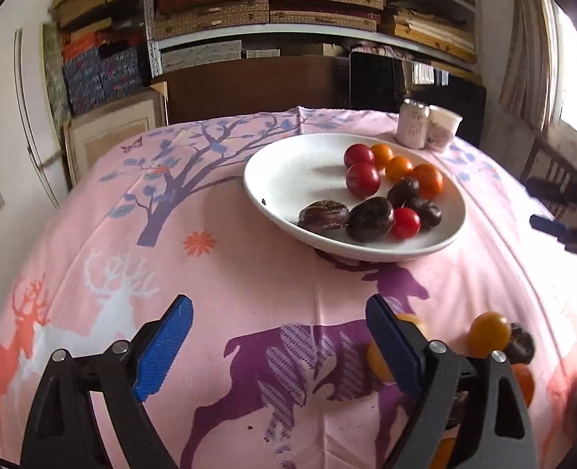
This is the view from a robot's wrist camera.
1. Looking at this photo, what's the depth of the spot at column 304, row 51? Roughly is fine.
Somewhere near 96 cm.
2. camera distance: the white plate @ column 282, row 180 less than the spot at column 130, row 51? Return a boolean.
True
3. Are the camera and the spot at column 218, row 235 separated by more than 50 cm? Return a boolean.
False
4. What is the distance between the camera and the spot at column 298, row 203? Roughly is fine.
Approximately 25 cm.
